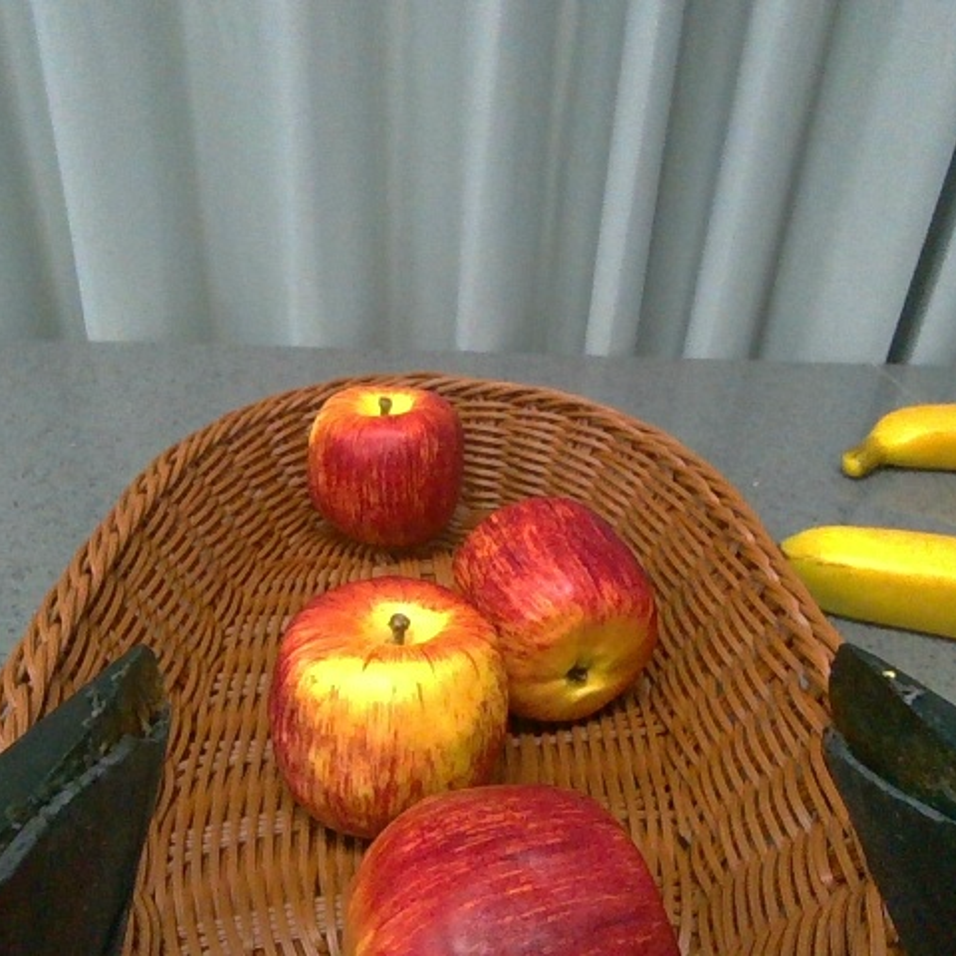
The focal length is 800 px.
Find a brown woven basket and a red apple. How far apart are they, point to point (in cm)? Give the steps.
Brown woven basket: at (214, 548), depth ~ 33.2 cm
Red apple: at (514, 867), depth ~ 15.7 cm
Difference across the image ~ 11.4 cm
Depth difference = 33.2 - 15.7 = 17.5 cm
Total distance = sqrt(difference across the image**2 + depth difference**2) = sqrt(11.4**2 + 17.5**2) = 20.9 cm
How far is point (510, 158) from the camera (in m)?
0.567
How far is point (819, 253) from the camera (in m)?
0.609
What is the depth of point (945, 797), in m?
0.077
